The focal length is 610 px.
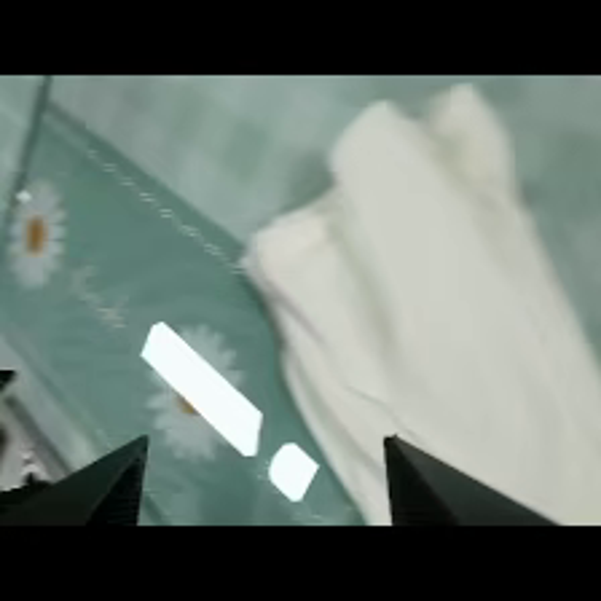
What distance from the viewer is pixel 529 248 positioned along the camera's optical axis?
346 mm

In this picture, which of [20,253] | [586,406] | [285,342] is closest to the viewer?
[586,406]

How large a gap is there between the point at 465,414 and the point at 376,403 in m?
0.060

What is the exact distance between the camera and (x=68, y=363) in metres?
0.649

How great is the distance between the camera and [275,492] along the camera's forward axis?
49.5 cm

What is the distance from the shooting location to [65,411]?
0.637m

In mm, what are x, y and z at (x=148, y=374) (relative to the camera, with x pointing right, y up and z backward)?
(-104, -38, -573)

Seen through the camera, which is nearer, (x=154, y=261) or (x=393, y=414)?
(x=393, y=414)

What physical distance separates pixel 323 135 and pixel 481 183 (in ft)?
0.398

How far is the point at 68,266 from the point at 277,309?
28.4cm

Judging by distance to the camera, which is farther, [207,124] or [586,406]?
[207,124]

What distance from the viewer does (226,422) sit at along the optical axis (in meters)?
0.522

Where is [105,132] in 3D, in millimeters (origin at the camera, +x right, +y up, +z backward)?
(-150, 195, -597)

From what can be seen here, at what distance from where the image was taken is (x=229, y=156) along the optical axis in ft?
1.616

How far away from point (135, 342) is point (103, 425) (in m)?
0.098

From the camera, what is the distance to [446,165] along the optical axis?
0.370 meters

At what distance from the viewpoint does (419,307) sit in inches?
15.36

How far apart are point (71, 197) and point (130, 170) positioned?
97mm

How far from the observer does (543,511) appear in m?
0.357

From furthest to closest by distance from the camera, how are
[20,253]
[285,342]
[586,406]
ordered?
[20,253] → [285,342] → [586,406]

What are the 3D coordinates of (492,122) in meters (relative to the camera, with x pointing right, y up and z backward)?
(0.132, 0.121, -0.353)

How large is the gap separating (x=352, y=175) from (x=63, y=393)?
0.391 metres
